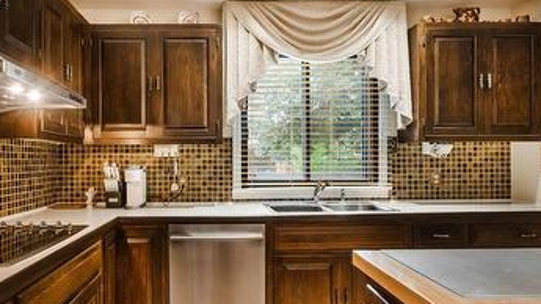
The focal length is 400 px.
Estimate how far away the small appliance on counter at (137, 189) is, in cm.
296.1
